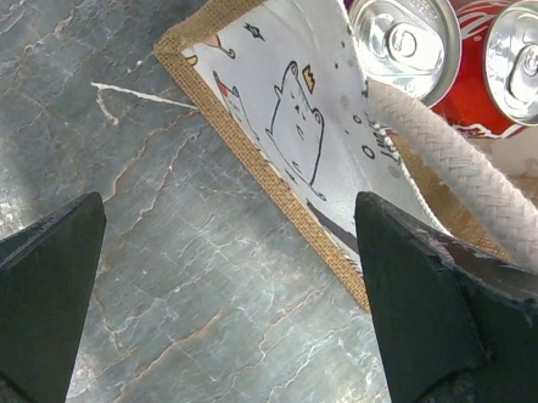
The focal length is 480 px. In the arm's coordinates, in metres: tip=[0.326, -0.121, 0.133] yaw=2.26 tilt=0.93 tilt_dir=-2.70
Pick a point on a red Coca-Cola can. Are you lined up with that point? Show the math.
Red Coca-Cola can: pixel (514, 80)
Where the gripper would land if lowered straight down: (159, 175)
Gap right in the image ≈ 0.128 m
Gap up in the image ≈ 0.042 m
Image right, in the arm's axes = (cos(yaw), sin(yaw)) = (cos(2.26), sin(2.26)) = (-0.636, 0.772)
Image up, in the arm's axes = (-sin(yaw), cos(yaw)) = (-0.772, -0.636)
Move = gap right × image right + gap up × image up = 0.128 × (-0.636, 0.772) + 0.042 × (-0.772, -0.636) = (-0.114, 0.072) m
Target = tip + move = (0.326, -0.121) + (-0.114, 0.072) = (0.212, -0.049) m
Distance to move = √((-0.114)² + 0.072²) = 0.135 m
Lined up (within 0.02 m)? 0.135 ≥ 0.02, so no
